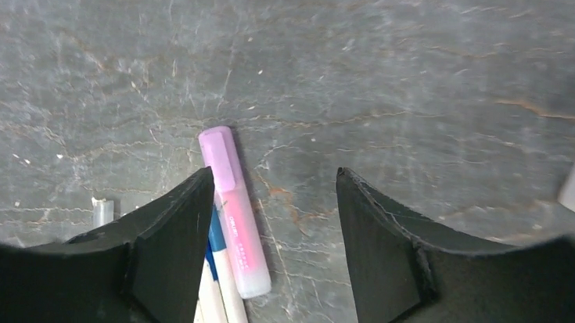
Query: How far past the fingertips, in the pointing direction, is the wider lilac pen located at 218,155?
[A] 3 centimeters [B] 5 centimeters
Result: [B]
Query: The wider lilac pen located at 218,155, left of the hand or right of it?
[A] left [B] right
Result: [A]
